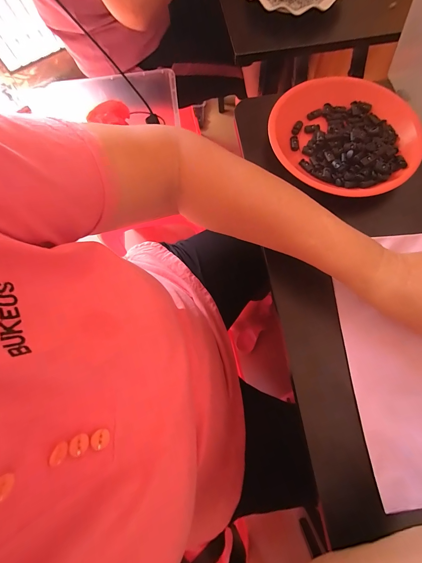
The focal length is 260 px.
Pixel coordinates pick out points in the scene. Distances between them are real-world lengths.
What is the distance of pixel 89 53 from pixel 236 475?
91.7 centimetres

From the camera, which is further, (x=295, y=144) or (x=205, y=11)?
(x=205, y=11)

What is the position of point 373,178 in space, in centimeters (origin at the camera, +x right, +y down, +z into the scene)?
(20.1, -12.7, 29.3)

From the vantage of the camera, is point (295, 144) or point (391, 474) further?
point (295, 144)

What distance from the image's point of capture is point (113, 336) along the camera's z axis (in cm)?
19.3

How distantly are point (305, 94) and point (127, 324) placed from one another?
1.253 ft

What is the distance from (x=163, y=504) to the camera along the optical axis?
19.5cm

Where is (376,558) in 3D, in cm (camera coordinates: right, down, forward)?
(12.2, 19.9, 18.7)

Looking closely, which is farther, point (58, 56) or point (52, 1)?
point (58, 56)

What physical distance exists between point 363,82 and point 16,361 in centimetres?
48.7

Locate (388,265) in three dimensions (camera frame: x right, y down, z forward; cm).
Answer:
(15.7, -1.5, 21.3)

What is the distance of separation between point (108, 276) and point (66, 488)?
0.427 feet

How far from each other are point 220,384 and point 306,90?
0.429m

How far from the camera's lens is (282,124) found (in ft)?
1.104

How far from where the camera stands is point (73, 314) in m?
0.178

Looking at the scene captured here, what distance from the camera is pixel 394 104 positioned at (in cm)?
32.1

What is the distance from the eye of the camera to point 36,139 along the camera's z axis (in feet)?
0.552

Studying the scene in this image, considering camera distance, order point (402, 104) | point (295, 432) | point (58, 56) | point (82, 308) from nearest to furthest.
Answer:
point (82, 308) → point (402, 104) → point (295, 432) → point (58, 56)

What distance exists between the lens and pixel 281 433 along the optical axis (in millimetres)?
469

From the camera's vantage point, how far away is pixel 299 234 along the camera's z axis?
0.230 metres

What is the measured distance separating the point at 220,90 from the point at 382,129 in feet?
2.119

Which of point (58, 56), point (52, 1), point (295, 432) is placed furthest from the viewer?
point (58, 56)

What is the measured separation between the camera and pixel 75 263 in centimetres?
18.3
